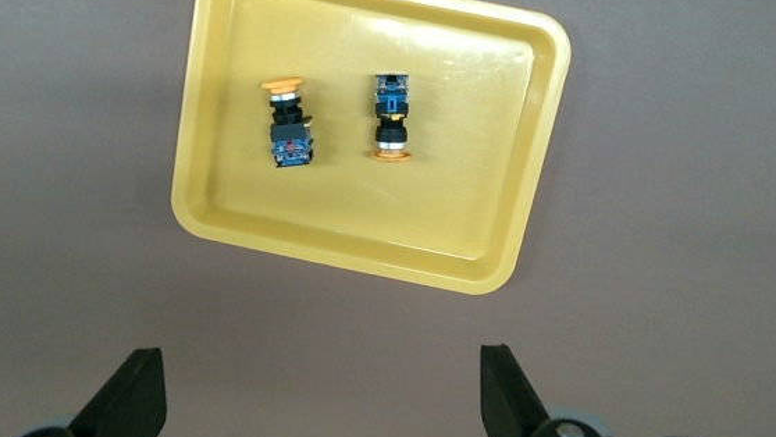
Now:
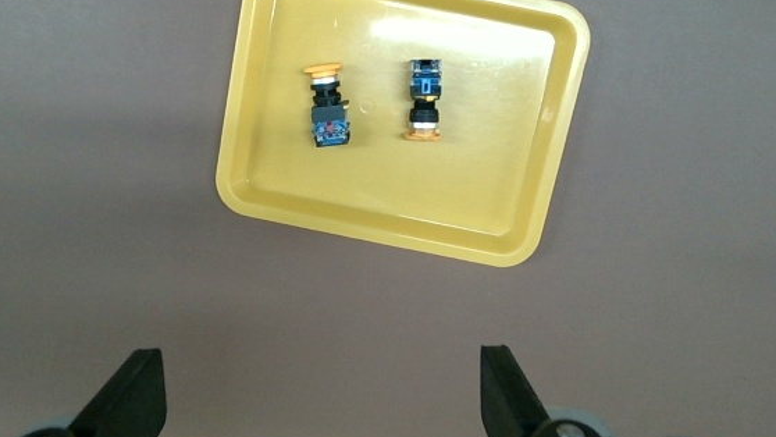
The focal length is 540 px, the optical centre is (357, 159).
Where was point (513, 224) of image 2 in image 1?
[488, 248]
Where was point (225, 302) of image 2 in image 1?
[186, 326]
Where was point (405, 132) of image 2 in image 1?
[371, 151]
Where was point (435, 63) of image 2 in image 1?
[402, 78]
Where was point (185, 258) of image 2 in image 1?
[144, 280]
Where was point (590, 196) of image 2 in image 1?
[571, 220]
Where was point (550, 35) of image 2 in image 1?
[528, 47]
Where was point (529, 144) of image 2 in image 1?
[505, 163]
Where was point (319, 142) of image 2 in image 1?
[279, 162]
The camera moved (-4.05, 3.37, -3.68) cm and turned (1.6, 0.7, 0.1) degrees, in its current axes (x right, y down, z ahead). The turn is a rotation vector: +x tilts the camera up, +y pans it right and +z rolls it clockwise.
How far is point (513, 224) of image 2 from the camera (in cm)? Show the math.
Match in image 1: (488, 248)
Lens distortion: small
Without the rotation = (488, 248) rotated by (-1.6, -0.7, -0.1) degrees = (482, 263)
Disparity in y = 263 − 224 = 39 px
Pixels from centre = 263 − 159 = 104 px
Depth = (focal length × move down − pixels from centre × move ahead) ÷ disparity = (540 × 3.37 − 104 × (-3.68)) ÷ 39 = (1819.8 − (-382.72)) ÷ 39 = 2202.52 ÷ 39 = 56.5 cm
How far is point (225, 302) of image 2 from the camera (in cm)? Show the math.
Match in image 1: (186, 326)
Lens distortion: small
Without the rotation = (186, 326) rotated by (-1.6, -0.7, -0.1) degrees = (177, 344)
Disparity in x = 177 − 225 = -48 px
Pixels from centre = 177 − 357 = -180 px
Depth = (focal length × move right − pixels from centre × move ahead) ÷ disparity = (540 × (-4.05) − (-180) × (-3.68)) ÷ (-48) = (-2187 − 662.4) ÷ (-48) = -2849.4 ÷ (-48) = 59.4 cm
